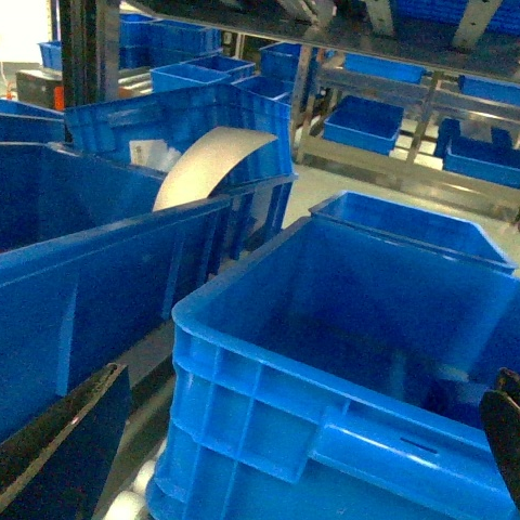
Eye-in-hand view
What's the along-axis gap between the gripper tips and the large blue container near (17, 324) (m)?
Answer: around 0.182 m
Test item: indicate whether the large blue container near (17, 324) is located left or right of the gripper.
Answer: left
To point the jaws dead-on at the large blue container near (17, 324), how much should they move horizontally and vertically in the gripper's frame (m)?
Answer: left by 0.195 m and down by 0.128 m
